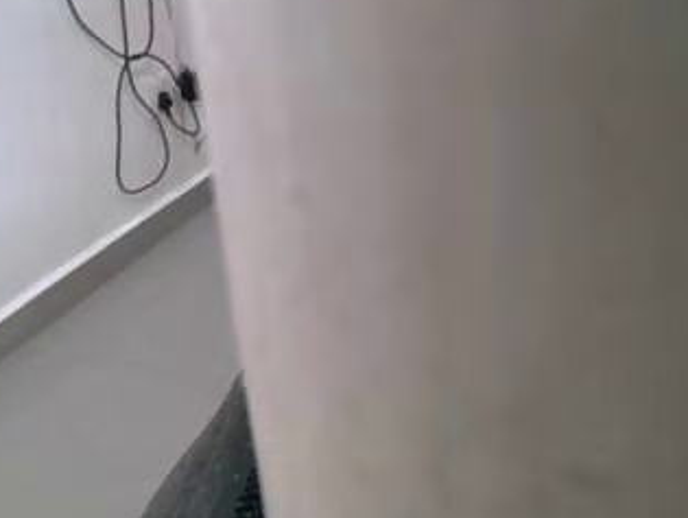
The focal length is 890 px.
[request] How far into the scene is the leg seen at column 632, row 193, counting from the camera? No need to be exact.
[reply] Around 4 centimeters.
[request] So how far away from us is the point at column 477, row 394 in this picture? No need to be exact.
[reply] Around 5 centimeters.
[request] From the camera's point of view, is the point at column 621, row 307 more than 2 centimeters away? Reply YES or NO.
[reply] YES.
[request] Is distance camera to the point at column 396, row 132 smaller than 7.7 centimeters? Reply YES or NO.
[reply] YES.
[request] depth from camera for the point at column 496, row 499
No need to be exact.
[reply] Around 5 centimeters.
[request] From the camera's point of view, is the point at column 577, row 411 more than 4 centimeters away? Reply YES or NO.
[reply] YES.
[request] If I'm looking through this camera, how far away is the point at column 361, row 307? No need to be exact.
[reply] Around 5 centimeters.
